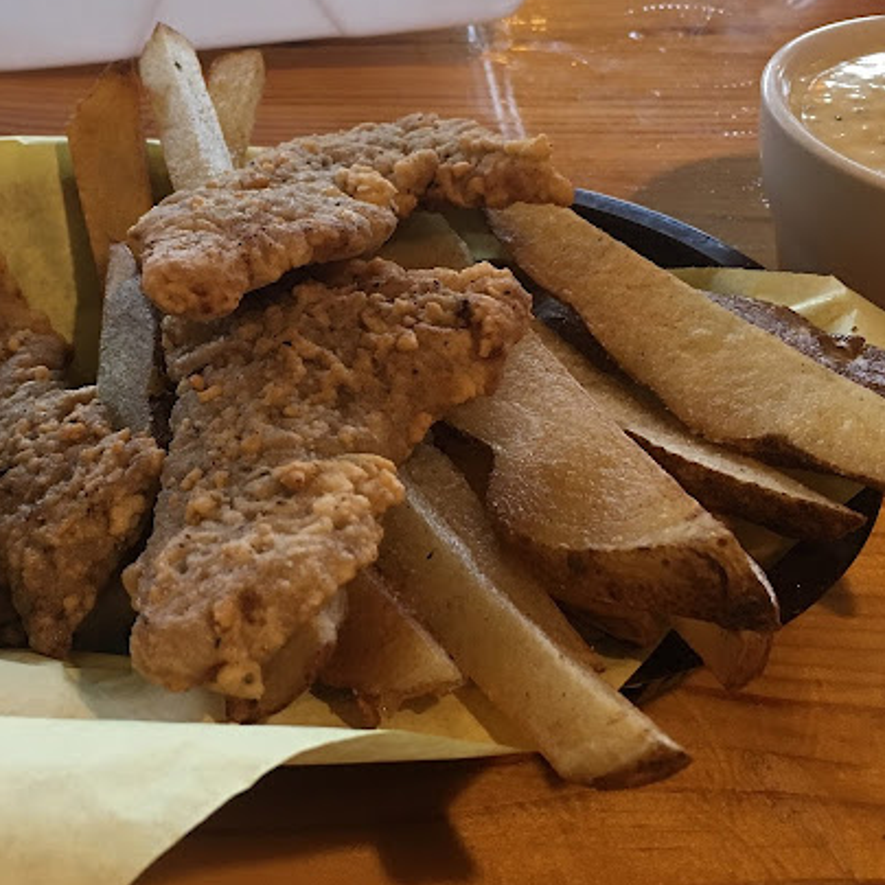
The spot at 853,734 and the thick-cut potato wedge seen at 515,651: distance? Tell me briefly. 7.9 centimeters
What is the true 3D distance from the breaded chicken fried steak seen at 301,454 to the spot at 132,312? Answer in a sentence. I'd say 7.1 centimeters.
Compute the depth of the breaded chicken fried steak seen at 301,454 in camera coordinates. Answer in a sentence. That's 35.4 centimeters.
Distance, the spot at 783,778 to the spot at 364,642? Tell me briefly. Roughly 8.8 centimeters in a straight line.
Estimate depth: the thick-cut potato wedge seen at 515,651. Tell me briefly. 34.4 centimeters from the camera.
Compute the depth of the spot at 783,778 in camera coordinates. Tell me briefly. Close to 36.8 centimeters.
